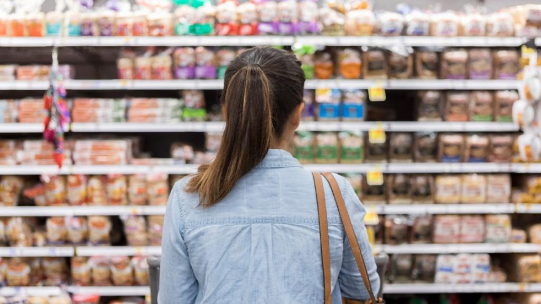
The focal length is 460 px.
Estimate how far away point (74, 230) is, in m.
3.371
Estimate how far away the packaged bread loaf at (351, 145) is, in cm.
333.4
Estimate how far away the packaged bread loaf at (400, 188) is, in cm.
337.7
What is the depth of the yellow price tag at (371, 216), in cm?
325.0
